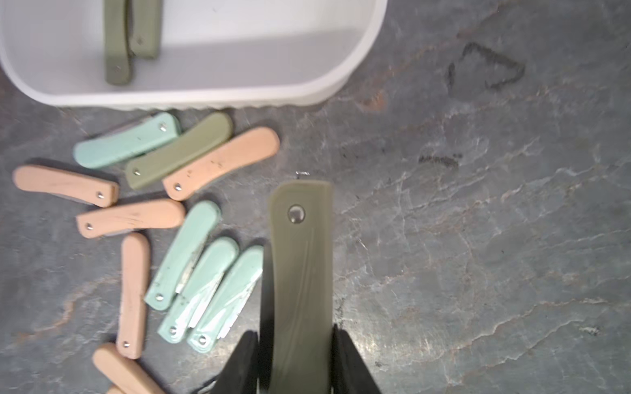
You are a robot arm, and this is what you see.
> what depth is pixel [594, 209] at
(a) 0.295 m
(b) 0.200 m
b
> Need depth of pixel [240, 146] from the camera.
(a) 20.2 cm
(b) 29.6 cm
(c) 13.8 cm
a
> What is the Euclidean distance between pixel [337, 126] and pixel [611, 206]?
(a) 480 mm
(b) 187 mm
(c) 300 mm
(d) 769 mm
b
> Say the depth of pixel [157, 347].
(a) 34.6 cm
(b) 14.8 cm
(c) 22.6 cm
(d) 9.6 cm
c
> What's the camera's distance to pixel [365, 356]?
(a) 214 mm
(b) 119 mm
a
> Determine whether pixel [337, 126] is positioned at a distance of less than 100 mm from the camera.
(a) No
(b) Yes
a
